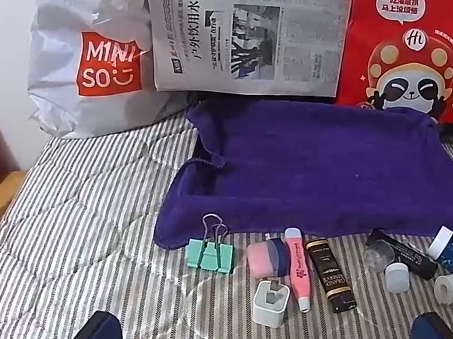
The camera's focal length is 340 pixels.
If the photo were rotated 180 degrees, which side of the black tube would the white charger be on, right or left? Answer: right
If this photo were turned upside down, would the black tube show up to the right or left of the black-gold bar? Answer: left
